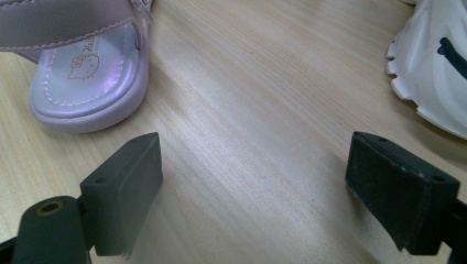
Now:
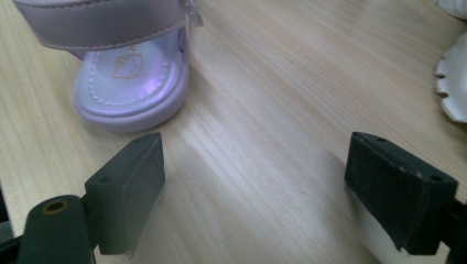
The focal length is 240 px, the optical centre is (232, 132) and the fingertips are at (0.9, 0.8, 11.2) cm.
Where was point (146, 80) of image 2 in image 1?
[102, 79]
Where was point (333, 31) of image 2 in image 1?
[291, 21]
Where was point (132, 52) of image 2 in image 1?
[88, 52]
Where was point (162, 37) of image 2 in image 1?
[118, 36]
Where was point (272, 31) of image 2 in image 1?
[232, 24]
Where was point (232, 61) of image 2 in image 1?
[193, 55]
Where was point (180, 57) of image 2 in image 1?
[137, 55]
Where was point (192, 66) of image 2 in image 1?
[152, 63]
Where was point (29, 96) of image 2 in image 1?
out of view
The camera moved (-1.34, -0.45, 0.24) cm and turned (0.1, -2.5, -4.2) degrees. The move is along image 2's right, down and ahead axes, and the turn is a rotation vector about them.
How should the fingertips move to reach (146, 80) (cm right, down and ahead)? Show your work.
Match in image 1: (102, 79)
Lens distortion: small
With the camera's turn undone = (102, 79) rotated by (-0.1, 2.5, 4.2) degrees = (119, 72)
Disparity in x = 119 − 146 = -27 px
Pixels from centre = 119 − 232 = -113 px
Depth = (focal length × move right − pixels from centre × move ahead) ÷ disparity = (240 × (-1.34) − (-113) × 0.24) ÷ (-27) = (-321.6 − (-27.12)) ÷ (-27) = -294.48 ÷ (-27) = 10.9 cm
Right of the camera = (x − centre x) × depth ÷ focal length = (146 − 232) × 10.9 ÷ 240 = -3.9 cm
Down from the camera = (y − centre y) × depth ÷ focal length = (80 − 132) × 10.9 ÷ 240 = -2.4 cm
Offset = (right, down, depth) − fingertips = (-3.9, -2.4, 10.9) − (0.9, 0.8, 11.2) = (-4.8, -3.2, -0.3) cm
If I closed now, would that point be between the fingertips? no
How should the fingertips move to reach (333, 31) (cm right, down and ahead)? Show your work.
Match in image 1: (291, 21)
Lens distortion: small
With the camera's turn undone = (291, 21) rotated by (-0.1, 2.5, 4.2) degrees = (310, 25)
Disparity in x = 310 − 333 = -23 px
Pixels from centre = 310 − 232 = 78 px
Depth = (focal length × move right − pixels from centre × move ahead) ÷ disparity = (240 × (-1.34) − 78 × 0.24) ÷ (-23) = (-321.6 − 18.72) ÷ (-23) = -340.32 ÷ (-23) = 14.8 cm
Right of the camera = (x − centre x) × depth ÷ focal length = (333 − 232) × 14.8 ÷ 240 = 6.2 cm
Down from the camera = (y − centre y) × depth ÷ focal length = (31 − 132) × 14.8 ÷ 240 = -6.2 cm
Offset = (right, down, depth) − fingertips = (6.2, -6.2, 14.8) − (0.9, 0.8, 11.2) = (5.3, -7.0, 3.6) cm
If I closed now, would that point be between the fingertips? no
